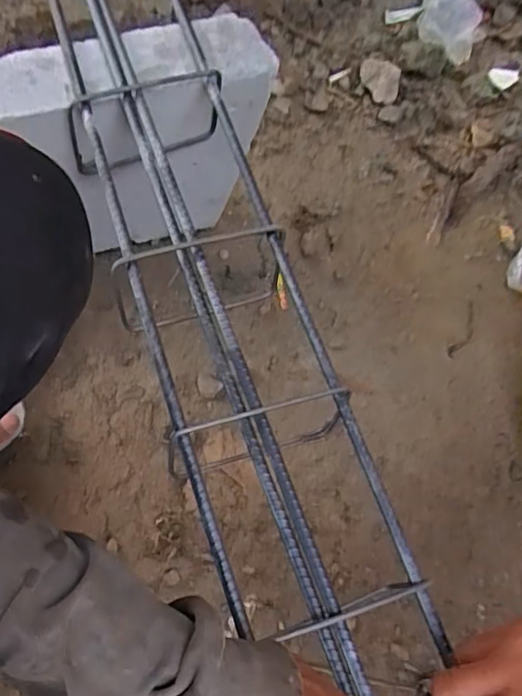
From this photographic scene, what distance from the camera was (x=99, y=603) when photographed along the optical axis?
0.23m

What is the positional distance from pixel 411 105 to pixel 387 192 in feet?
0.47

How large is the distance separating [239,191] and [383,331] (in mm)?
258

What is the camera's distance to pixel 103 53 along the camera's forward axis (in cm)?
53.7

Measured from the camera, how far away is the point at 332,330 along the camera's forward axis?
2.330 feet

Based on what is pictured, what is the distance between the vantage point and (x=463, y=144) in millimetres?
881

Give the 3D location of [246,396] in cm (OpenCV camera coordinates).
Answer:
(-1.4, 4.0, 40.9)

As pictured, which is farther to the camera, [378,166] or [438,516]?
[378,166]

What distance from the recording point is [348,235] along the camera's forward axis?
78.0cm

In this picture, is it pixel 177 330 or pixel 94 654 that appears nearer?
pixel 94 654

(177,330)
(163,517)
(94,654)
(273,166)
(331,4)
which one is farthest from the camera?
(331,4)

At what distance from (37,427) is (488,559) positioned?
525 mm

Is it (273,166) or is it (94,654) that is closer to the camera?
(94,654)

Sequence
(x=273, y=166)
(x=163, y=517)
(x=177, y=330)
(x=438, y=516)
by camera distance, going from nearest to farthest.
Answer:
(x=163, y=517) → (x=438, y=516) → (x=177, y=330) → (x=273, y=166)

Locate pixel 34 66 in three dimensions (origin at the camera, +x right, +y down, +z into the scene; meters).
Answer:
(-0.206, -0.241, 0.516)

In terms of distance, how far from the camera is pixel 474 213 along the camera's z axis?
0.83 m

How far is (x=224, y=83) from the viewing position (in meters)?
0.55

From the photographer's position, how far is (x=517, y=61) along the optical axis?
95.6 centimetres

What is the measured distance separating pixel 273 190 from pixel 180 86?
0.28m

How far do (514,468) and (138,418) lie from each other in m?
0.44

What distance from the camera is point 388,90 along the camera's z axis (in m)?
0.88

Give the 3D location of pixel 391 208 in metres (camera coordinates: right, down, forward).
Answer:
(0.161, -0.168, 0.817)

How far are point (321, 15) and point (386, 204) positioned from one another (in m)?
0.31
